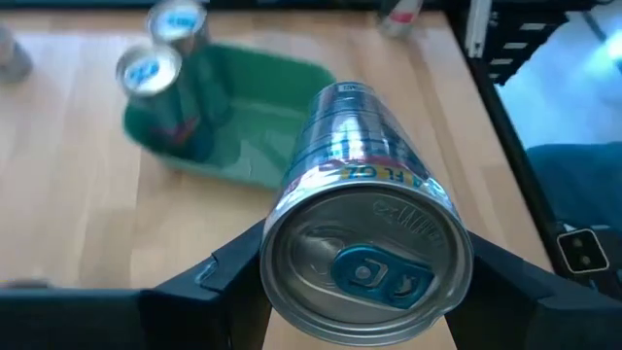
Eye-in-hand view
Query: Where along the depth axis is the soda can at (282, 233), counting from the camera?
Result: 2.9 in.
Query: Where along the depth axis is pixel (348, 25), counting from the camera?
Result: 19.8 in.
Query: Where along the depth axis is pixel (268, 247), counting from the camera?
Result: 2.9 in.
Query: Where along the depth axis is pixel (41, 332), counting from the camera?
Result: 1.4 in.
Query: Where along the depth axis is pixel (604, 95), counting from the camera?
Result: 65.0 in.
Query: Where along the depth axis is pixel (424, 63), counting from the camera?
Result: 19.1 in.
